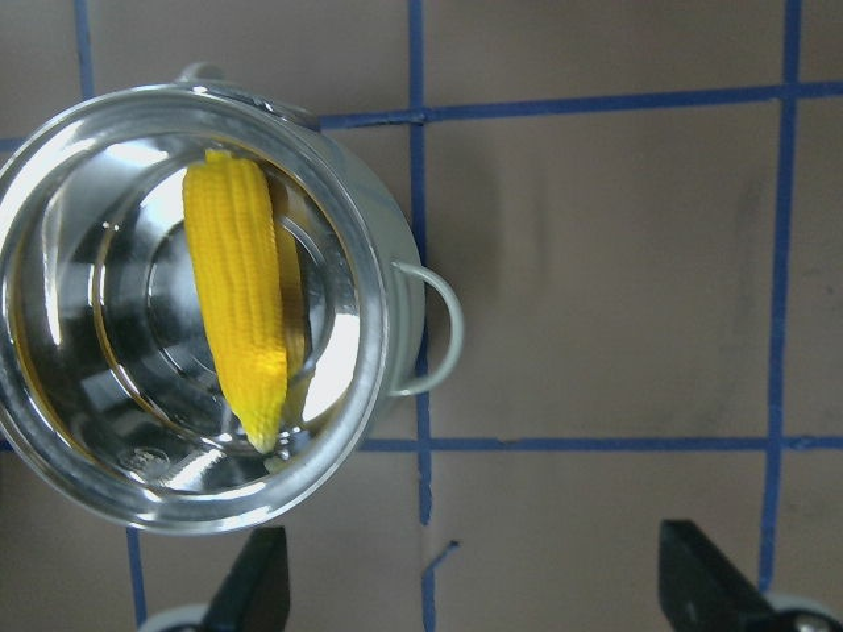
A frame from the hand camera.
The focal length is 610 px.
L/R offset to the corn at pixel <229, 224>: 12.6 cm left
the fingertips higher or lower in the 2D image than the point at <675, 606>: higher
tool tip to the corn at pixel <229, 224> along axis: 20.1 cm
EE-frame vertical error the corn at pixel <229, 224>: 9.1 cm up
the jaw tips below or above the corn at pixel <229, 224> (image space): below
